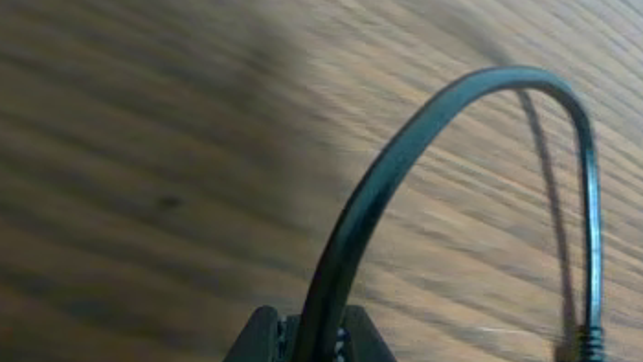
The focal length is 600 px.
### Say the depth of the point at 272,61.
13.2 cm

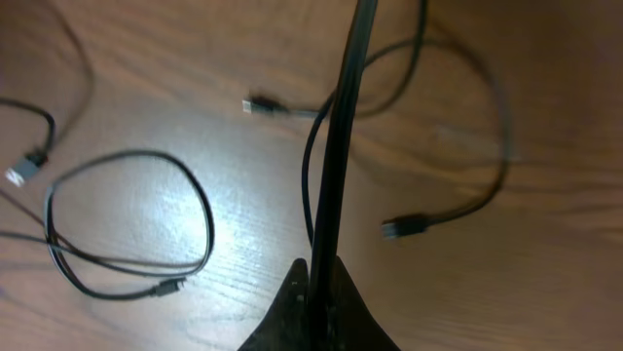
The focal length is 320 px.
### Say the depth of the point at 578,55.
25.3 cm

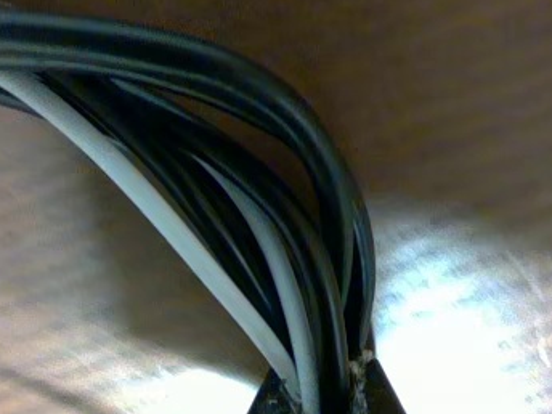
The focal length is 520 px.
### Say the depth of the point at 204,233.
8.1 cm

